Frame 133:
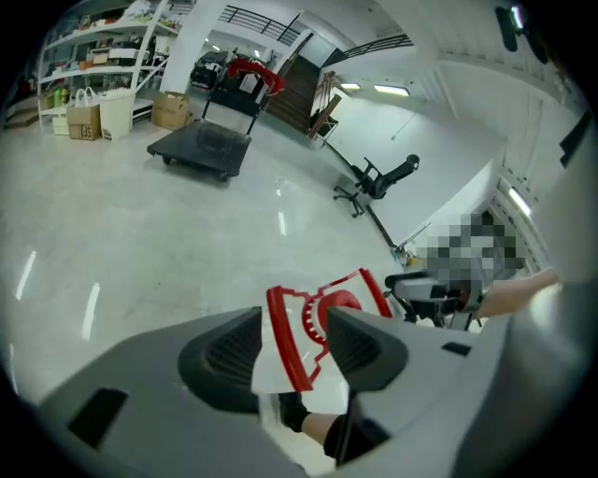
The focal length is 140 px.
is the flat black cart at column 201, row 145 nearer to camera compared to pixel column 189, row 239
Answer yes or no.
No.
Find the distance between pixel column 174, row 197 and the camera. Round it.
About 64 centimeters.
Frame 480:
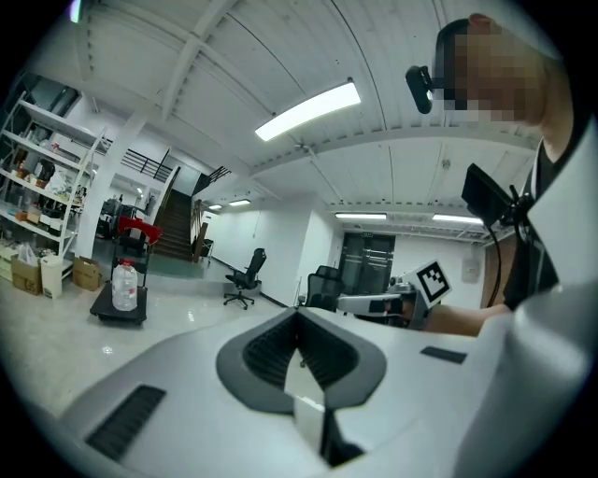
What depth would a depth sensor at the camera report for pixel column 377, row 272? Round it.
About 430 centimeters.
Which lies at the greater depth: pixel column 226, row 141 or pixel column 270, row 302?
Pixel column 270, row 302.
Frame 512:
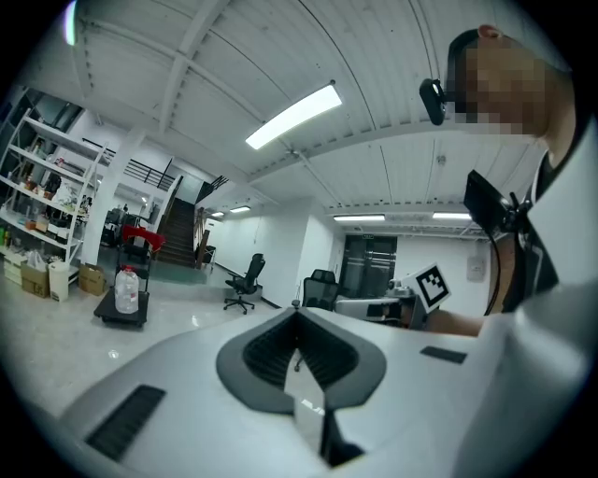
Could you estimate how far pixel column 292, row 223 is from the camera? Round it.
About 352 centimeters.
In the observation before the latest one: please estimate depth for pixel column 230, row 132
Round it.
About 188 centimeters.
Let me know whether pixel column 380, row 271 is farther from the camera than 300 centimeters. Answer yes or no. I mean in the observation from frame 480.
Yes.
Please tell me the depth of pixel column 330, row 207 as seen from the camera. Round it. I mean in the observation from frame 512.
About 380 centimeters.
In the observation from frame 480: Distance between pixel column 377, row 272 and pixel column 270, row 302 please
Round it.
About 353 centimeters.
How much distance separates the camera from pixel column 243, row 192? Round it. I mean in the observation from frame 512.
About 365 centimeters.
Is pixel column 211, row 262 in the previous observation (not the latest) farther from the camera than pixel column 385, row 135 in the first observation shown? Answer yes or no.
Yes.
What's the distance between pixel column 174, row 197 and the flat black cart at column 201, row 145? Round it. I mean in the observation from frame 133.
About 45 centimeters.
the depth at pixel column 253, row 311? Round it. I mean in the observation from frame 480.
About 242 centimeters.
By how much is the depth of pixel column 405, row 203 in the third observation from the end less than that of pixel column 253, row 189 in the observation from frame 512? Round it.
102 centimeters.
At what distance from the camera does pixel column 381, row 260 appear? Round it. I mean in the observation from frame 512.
About 428 centimeters.
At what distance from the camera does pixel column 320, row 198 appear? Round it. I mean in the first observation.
About 171 centimeters.
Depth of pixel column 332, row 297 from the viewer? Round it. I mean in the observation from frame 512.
About 176 centimeters.
